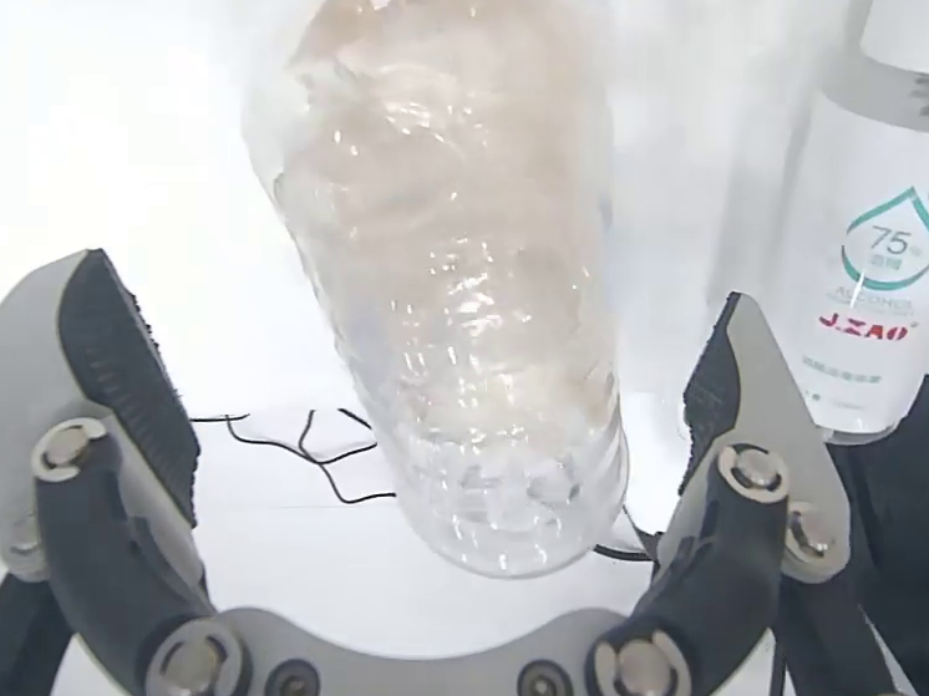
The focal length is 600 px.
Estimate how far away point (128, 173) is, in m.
0.17
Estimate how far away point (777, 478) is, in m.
0.08
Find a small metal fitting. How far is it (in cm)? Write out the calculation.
Location: (62, 450)
Edges: (41, 480), (87, 418)
Size in pixels = √((87 − 41)² + (480 − 418)²) = 77 px
Real size ≈ 1.0 cm
Depth = focal length × real size / size in pixels = 600 × 1.0 / 77 = 7.8 cm
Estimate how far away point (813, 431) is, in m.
0.10
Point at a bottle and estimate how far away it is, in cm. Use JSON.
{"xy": [920, 126], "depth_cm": 10.3}
